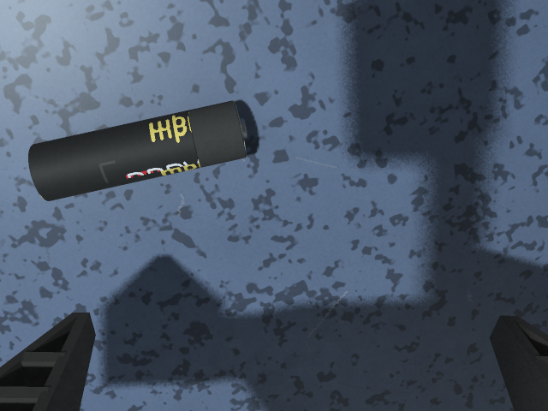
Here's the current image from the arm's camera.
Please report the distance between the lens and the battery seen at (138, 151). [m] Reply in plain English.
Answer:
The range from the camera to the battery seen at (138, 151) is 0.113 m.
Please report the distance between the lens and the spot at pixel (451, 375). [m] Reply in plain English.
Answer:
The range from the camera to the spot at pixel (451, 375) is 0.167 m.
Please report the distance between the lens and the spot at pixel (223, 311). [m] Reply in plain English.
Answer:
The range from the camera to the spot at pixel (223, 311) is 0.146 m.
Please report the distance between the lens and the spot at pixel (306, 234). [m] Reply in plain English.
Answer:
The range from the camera to the spot at pixel (306, 234) is 0.142 m.
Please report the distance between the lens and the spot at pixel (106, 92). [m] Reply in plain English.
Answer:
The range from the camera to the spot at pixel (106, 92) is 0.121 m.
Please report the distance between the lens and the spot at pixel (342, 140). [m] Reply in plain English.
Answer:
The range from the camera to the spot at pixel (342, 140) is 0.134 m.
